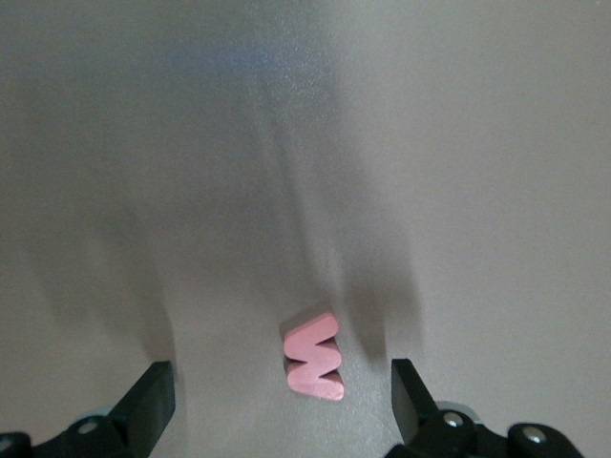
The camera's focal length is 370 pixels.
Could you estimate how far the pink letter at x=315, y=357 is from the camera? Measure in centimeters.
The pink letter at x=315, y=357 sits about 15.3 centimeters away.
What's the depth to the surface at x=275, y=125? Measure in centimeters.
It's about 15.9 centimeters away.
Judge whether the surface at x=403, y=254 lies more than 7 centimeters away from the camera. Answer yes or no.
Yes.
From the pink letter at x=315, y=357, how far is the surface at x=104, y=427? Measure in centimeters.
About 7.8 centimeters apart.
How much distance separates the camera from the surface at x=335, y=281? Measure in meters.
The surface at x=335, y=281 sits about 0.162 meters away.
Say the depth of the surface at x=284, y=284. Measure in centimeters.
Around 16.1 centimeters.
